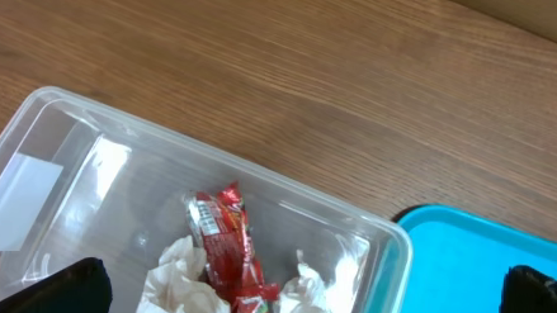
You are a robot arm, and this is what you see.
depth of pixel (367, 179) (inches)	16
sensor-to-pixel (18, 18) distance (inches)	18
camera distance pixel (109, 5) minus pixel (13, 212) (inches)	4
depth reading for pixel (173, 190) (inches)	16
pixel (476, 241) to pixel (109, 5) dist (inches)	18
pixel (462, 117) depth (from camera) (inches)	16
pixel (476, 241) observed depth (inches)	15
3D dist pixel (367, 179) to pixel (462, 117) (inches)	5
